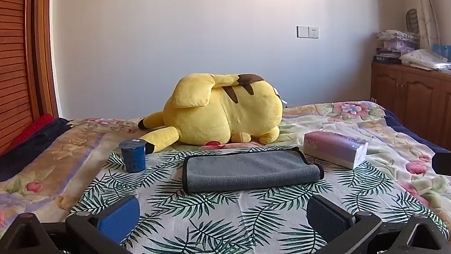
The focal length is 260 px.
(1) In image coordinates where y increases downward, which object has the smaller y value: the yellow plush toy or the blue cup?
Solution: The yellow plush toy
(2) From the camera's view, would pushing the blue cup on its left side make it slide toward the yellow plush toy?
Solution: Yes
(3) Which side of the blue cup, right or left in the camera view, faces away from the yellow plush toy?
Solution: Left
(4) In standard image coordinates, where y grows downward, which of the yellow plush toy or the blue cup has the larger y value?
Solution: The blue cup
